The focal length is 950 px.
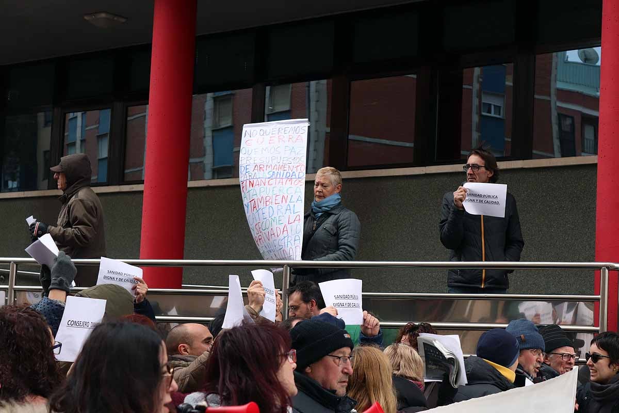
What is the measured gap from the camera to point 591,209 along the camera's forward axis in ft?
33.0

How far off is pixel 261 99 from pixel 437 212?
306cm

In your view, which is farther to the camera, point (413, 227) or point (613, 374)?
point (413, 227)

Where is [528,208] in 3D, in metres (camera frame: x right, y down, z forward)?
(2.41, 0.03, 10.45)

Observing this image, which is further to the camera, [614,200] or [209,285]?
[209,285]

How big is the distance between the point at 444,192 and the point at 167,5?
12.4 ft

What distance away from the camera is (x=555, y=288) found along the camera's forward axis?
1016cm

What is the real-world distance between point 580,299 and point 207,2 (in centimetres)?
671

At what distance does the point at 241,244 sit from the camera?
41.1ft

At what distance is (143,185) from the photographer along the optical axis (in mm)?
13367

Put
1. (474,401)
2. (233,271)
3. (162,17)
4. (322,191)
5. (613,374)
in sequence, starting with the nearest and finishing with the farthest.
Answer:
(474,401) → (613,374) → (322,191) → (162,17) → (233,271)

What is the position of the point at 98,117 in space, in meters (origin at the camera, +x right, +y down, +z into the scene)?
(-3.15, -1.32, 14.23)

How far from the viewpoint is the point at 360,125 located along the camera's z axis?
38.6ft

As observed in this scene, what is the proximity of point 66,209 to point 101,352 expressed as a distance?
5832 mm

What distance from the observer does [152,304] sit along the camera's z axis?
8.34 m

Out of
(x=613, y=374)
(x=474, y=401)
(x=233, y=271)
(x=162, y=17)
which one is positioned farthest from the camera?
(x=233, y=271)

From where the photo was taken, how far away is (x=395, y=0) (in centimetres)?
1153

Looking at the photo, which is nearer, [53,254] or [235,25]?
[53,254]

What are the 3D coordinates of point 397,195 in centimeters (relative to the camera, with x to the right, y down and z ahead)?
(105, -13, 1137)

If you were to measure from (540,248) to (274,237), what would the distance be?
3.40 m

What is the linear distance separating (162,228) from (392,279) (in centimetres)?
288

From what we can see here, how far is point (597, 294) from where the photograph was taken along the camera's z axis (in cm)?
750

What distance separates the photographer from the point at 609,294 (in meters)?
7.34
